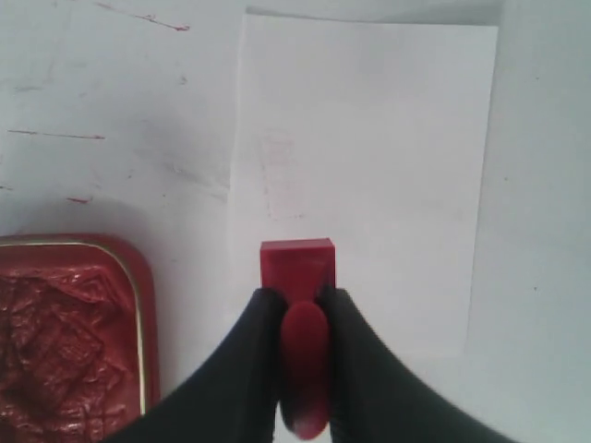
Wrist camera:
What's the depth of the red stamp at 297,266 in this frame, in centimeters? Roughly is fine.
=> Approximately 12 centimeters
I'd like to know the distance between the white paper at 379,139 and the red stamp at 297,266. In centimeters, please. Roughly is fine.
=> Approximately 10 centimeters
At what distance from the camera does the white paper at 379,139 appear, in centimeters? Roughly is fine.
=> Approximately 20 centimeters
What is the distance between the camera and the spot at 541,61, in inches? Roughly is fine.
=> Approximately 8 inches
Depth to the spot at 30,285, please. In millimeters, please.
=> Approximately 187 millimeters
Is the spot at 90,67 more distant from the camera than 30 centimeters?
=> Nope
